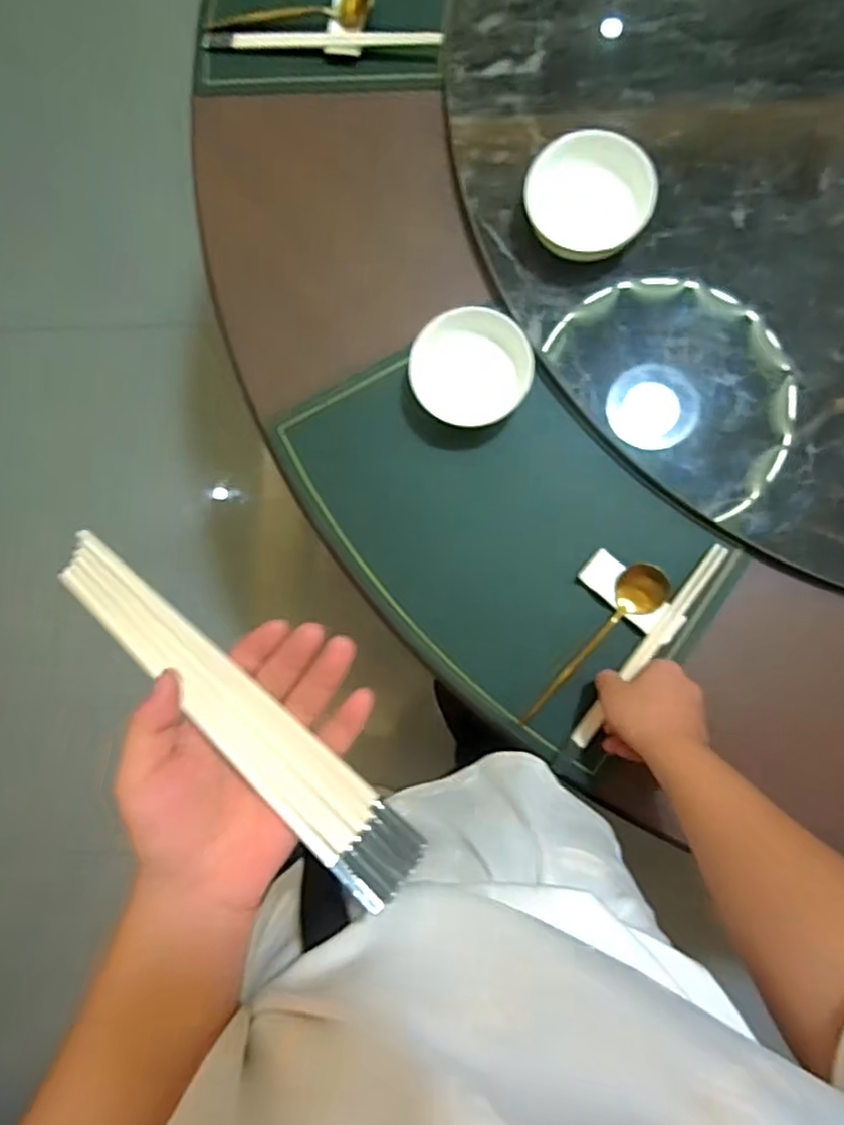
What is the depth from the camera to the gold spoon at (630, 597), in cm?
65.0
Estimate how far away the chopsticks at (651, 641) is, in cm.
63.4
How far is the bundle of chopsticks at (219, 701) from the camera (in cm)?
37.8
